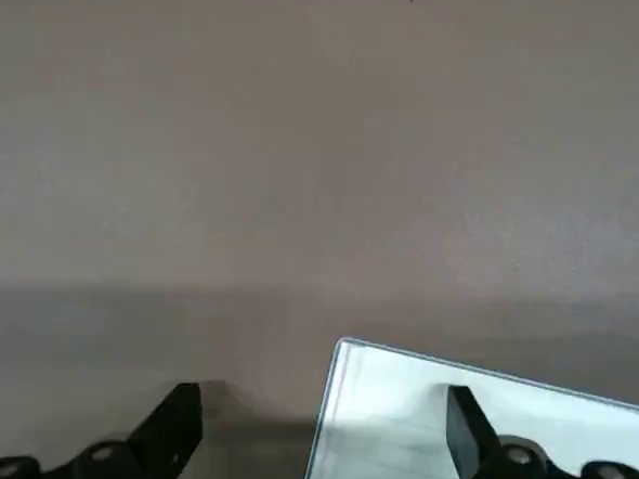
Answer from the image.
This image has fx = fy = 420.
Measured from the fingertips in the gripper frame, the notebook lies 0.8 in to the right, 0.7 in down and 0.6 in back.
